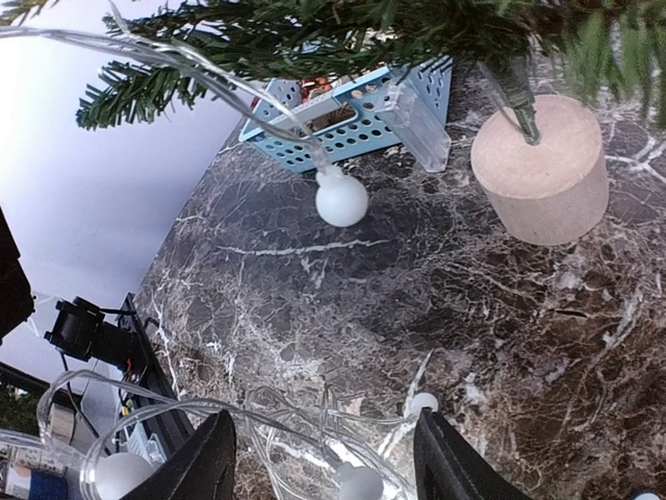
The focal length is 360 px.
<question>I'm the arm. In my wrist camera, how far is the blue basket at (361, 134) above or below where I'm pointing, in inches?</question>
<answer>1.9 in up</answer>
<question>Which way should I jog the tool to line it up with the blue basket, left or right?</question>
<answer>right</answer>
<question>Work out where to send the fingers, relative to themselves, to reach the large white ball at (340, 200). I need it in inches.</question>
<answer>0.2 in to the right / 2.2 in up / 1.3 in forward</answer>
<question>How far away along the pointing direction is the blue basket from the gripper fingertips, in inches?</question>
<answer>roughly 10.5 in</answer>
